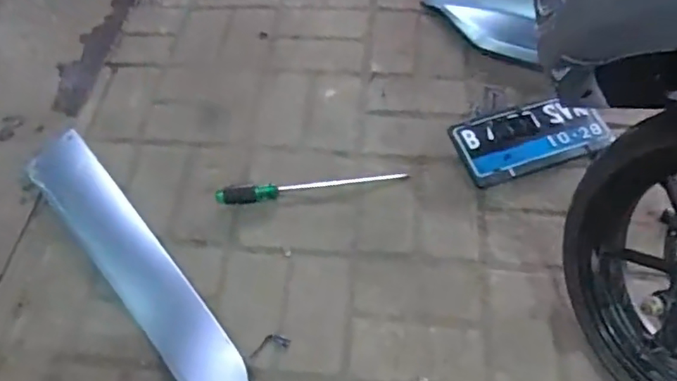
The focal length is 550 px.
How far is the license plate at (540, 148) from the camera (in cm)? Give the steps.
Edge pixels: (461, 158), (600, 115)
True size: about 26.5 cm
Apparent size = sqrt((600 - 461)^2 + (158 - 115)^2) = 145 px
Depth = focal length * true size / apparent size = 550 * 26.5 / 145 = 100.5 cm
